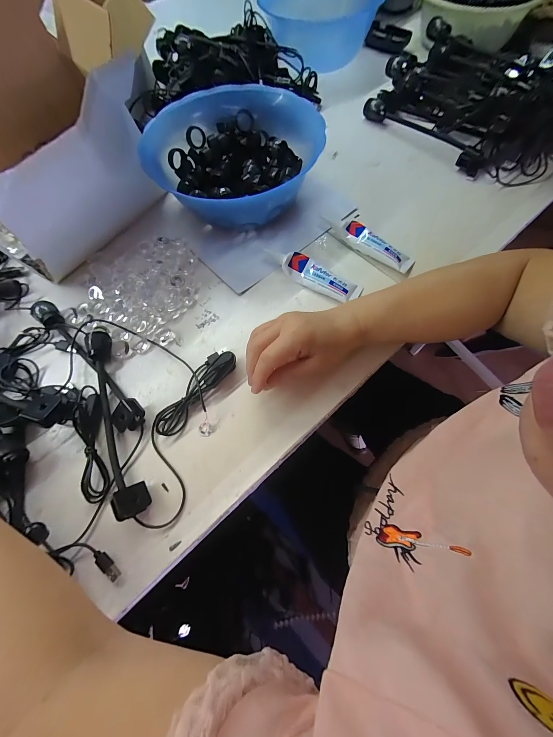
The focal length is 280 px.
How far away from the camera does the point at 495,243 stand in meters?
0.409

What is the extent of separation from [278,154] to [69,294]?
0.376 meters

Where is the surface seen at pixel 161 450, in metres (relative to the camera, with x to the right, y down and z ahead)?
(-0.125, 0.090, 0.310)

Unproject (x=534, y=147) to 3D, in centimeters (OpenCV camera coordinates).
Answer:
(38.9, -33.4, 42.8)

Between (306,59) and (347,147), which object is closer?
(347,147)

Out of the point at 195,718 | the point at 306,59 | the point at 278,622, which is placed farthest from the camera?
the point at 278,622

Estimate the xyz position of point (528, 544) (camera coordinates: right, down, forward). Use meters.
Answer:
(0.166, 0.116, 0.186)

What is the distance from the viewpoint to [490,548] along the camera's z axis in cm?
19.1

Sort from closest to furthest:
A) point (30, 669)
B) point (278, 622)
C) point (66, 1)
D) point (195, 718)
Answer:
point (195, 718), point (30, 669), point (66, 1), point (278, 622)

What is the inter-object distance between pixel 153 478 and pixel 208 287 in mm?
248

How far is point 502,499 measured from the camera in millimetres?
219

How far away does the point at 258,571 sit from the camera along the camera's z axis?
875mm

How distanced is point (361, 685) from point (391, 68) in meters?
0.813

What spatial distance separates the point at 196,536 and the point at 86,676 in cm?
13.1

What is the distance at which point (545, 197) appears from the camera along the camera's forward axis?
0.432m

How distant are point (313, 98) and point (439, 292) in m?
0.494

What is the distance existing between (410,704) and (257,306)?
0.354m

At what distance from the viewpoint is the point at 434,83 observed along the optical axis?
1.639ft

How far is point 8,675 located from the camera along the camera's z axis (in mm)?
137

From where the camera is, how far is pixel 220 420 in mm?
321

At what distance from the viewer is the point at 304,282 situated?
1.255 feet

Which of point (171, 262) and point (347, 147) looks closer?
point (171, 262)

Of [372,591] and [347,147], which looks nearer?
[372,591]
